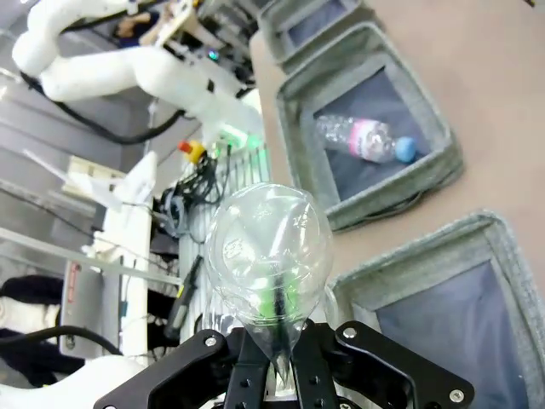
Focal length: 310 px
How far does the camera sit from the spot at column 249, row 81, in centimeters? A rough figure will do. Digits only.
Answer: 254
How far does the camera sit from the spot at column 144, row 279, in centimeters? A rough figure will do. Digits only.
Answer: 86
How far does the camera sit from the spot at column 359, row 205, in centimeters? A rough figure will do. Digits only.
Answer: 38
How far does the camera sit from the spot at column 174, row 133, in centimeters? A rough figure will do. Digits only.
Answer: 327
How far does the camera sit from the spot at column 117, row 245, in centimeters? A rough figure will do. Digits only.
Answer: 109
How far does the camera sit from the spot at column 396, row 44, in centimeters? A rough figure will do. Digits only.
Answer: 48
